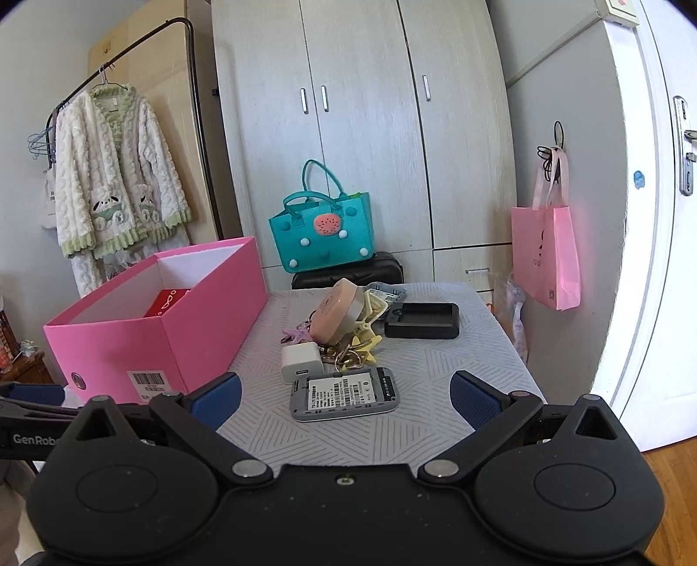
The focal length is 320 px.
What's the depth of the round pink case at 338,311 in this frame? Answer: That's 36.8 centimetres.
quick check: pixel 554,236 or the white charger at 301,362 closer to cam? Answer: The white charger at 301,362 is closest.
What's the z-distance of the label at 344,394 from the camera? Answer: The camera is 29.6 centimetres from the label at 344,394.
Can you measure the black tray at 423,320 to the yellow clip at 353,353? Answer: Straight line: 11.0 centimetres.
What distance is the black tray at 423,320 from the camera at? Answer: Maybe 40.4 centimetres.
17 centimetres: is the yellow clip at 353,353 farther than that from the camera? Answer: yes
